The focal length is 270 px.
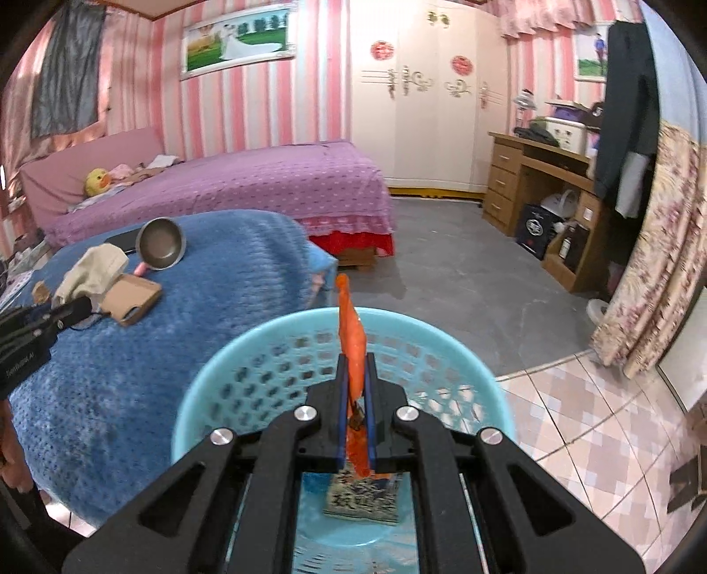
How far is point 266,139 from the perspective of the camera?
2528mm

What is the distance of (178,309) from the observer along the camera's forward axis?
26.6cm

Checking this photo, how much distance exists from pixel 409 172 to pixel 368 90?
85.6 cm

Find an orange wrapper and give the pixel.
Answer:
(351, 335)

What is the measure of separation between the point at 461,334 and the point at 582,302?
84.7cm

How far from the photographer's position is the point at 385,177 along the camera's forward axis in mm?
2329

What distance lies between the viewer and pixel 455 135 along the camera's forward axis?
2.128 metres

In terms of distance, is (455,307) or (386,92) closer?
(455,307)

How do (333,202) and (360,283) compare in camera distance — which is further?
(360,283)

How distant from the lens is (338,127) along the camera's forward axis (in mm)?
2552

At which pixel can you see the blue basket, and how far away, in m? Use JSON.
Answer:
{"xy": [212, 367], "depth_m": 0.199}

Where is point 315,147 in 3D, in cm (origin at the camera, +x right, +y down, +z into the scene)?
(-30.1, -110.5, 189.2)

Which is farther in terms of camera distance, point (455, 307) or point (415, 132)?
point (415, 132)

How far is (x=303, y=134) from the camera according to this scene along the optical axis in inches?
100.39

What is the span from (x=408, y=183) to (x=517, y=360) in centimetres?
198.0

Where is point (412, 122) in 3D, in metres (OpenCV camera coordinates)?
(0.522, -1.483, 2.054)

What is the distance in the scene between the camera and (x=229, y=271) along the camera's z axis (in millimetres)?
334

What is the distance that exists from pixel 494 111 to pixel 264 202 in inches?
95.75

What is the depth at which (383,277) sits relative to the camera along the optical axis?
4.174ft
